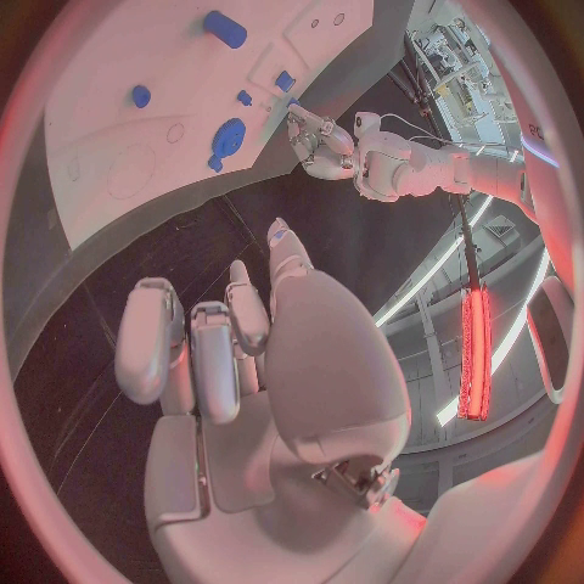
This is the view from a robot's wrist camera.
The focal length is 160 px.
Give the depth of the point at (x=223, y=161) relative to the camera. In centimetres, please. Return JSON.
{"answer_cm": 26}
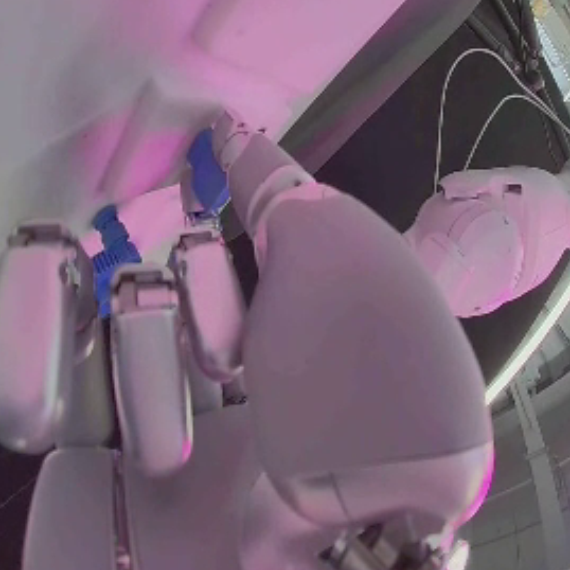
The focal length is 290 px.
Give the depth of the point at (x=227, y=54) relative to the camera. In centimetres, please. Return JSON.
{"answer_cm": 9}
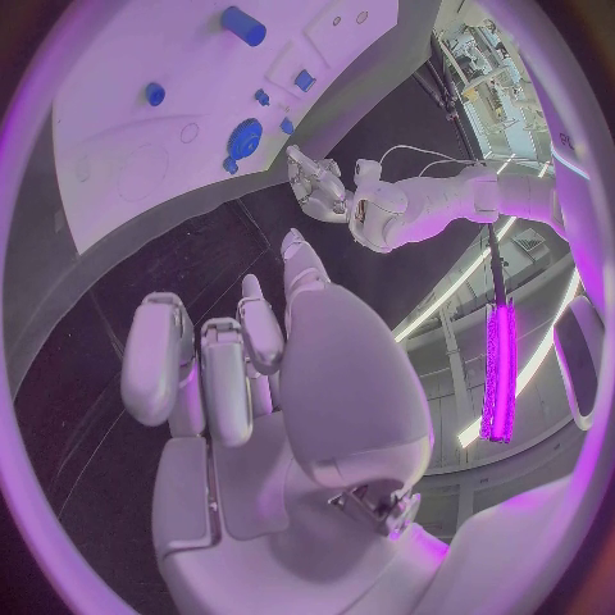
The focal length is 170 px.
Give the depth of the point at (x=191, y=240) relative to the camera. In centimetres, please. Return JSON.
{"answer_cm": 67}
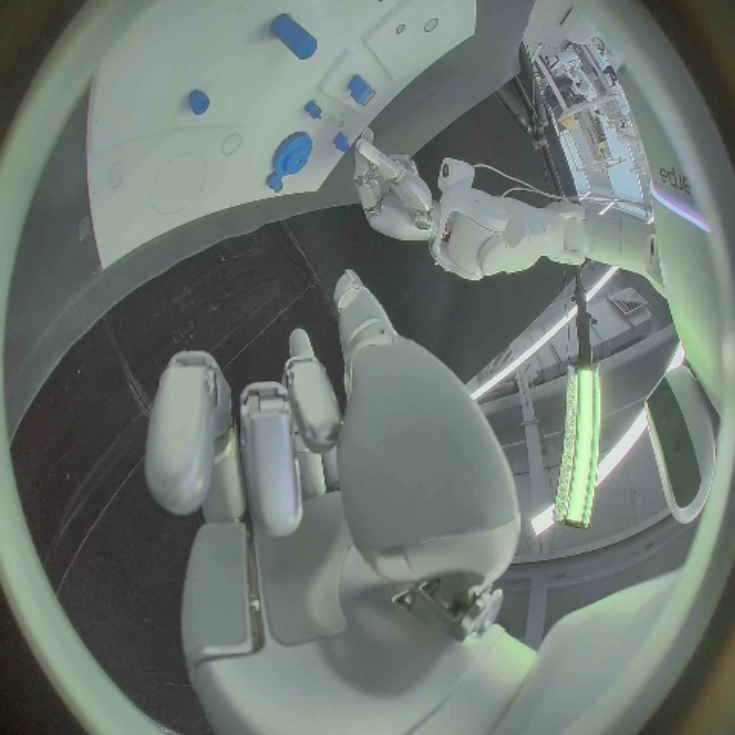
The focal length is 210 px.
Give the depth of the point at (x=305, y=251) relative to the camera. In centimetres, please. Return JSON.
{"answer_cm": 99}
